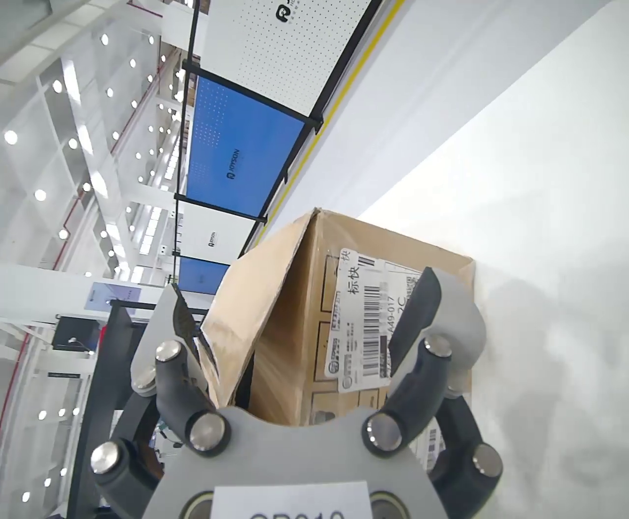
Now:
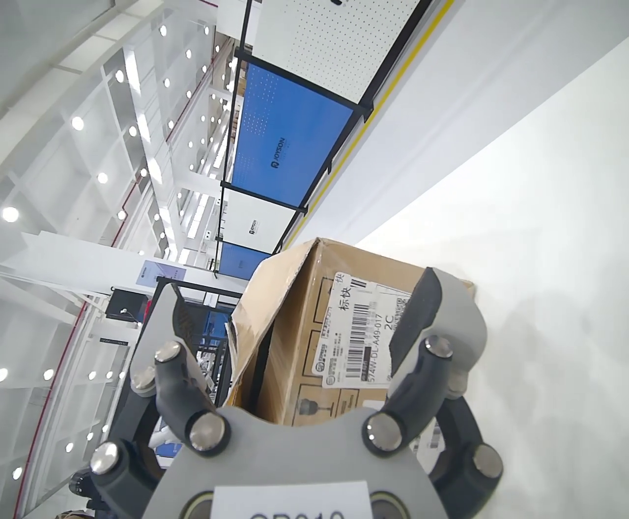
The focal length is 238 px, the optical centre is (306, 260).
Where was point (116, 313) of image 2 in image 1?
[64, 344]
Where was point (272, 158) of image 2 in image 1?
[228, 169]
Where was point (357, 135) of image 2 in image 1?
[309, 146]
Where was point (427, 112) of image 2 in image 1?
[371, 124]
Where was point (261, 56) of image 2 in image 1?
[210, 69]
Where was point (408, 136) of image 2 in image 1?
[356, 146]
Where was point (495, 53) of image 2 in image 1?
[427, 71]
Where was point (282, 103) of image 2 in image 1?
[234, 115]
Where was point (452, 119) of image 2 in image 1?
[393, 131]
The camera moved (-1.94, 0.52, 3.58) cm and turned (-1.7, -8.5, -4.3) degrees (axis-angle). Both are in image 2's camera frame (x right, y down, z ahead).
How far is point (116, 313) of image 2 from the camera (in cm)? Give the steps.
Same point in image 1: (64, 344)
Lens distortion: too large to triangulate
Depth ≈ 305.6 cm
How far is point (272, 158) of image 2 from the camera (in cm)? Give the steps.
Same point in image 1: (228, 169)
Lens distortion: small
With the camera's turn undone = (228, 169) rotated by (1.7, 8.5, 4.3) degrees = (272, 160)
Parallax in y = 160 − 158 = 2 px, too small to triangulate
Depth ≈ 259.3 cm
